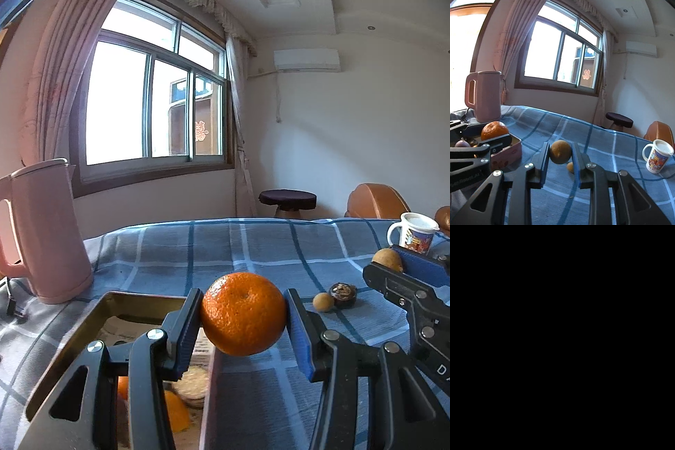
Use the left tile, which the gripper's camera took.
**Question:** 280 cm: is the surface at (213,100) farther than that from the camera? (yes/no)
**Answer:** No.

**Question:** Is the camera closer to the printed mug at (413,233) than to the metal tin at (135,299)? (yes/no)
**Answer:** No.

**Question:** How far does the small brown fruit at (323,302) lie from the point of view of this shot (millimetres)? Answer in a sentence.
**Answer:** From the lens, the small brown fruit at (323,302) is about 242 mm away.

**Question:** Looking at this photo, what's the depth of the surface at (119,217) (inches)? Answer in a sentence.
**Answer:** From the lens, the surface at (119,217) is about 46.6 in away.

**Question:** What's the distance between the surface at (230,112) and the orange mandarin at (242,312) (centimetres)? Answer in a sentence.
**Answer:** The direct distance between the surface at (230,112) and the orange mandarin at (242,312) works out to 255.1 cm.

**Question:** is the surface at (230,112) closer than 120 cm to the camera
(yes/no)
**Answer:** No.

